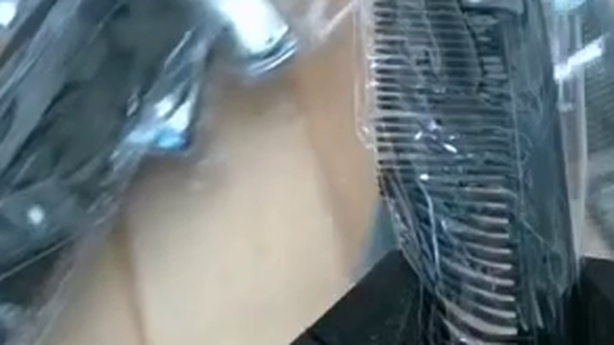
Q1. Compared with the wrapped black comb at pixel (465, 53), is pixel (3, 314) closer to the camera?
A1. Nope

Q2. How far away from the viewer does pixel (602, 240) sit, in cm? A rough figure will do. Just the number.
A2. 14

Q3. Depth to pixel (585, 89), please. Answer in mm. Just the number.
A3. 159

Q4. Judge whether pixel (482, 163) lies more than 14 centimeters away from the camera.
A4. Nope

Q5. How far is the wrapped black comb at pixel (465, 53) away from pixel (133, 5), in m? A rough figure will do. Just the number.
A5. 0.09

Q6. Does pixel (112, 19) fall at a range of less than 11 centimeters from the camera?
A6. Nope

